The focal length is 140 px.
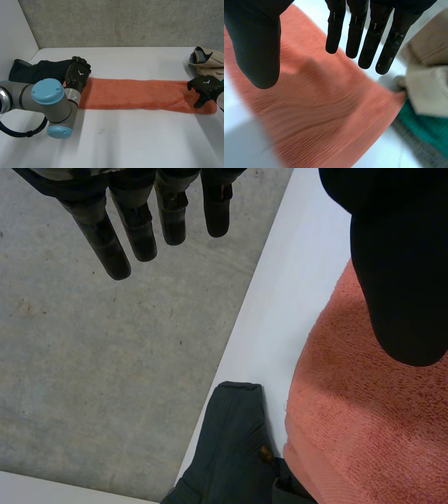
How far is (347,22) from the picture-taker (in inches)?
19.19

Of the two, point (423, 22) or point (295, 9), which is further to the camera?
point (423, 22)

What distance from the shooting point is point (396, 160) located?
0.648 feet

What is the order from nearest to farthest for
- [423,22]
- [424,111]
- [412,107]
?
[424,111]
[412,107]
[423,22]

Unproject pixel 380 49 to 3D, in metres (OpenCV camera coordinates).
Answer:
(0.168, -0.123, 0.513)

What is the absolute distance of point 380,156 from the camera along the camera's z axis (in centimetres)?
18.5

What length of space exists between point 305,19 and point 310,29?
0.034 m

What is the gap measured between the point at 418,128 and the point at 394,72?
0.288m

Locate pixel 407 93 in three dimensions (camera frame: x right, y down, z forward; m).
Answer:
(0.110, 0.017, 0.207)

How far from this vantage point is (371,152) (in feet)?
0.594

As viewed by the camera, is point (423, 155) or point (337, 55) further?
point (337, 55)

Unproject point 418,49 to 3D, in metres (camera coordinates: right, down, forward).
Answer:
(0.113, -0.046, 0.185)

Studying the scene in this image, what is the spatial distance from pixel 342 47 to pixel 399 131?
8.55 inches

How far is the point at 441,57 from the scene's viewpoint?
0.549ft

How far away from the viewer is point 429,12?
0.489 metres

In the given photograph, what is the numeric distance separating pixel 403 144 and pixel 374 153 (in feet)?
0.246

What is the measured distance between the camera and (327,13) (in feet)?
1.407

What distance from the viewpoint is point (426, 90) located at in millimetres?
156

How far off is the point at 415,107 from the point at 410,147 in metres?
0.104

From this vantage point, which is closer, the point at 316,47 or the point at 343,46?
the point at 316,47

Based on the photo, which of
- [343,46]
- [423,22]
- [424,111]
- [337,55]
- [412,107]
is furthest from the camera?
[423,22]

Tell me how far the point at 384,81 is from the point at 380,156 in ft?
0.655

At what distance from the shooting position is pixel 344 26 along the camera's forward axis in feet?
1.458
